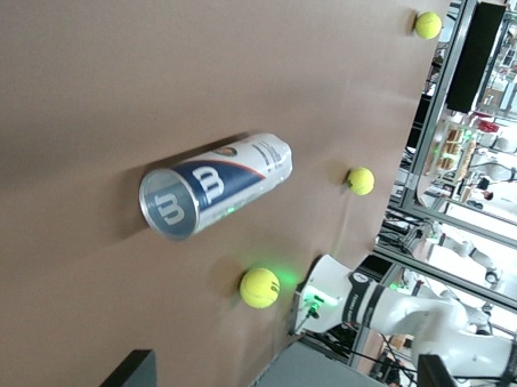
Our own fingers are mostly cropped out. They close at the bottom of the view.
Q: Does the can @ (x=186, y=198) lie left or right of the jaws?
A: left
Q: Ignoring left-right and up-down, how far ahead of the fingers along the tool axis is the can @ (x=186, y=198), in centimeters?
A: 28
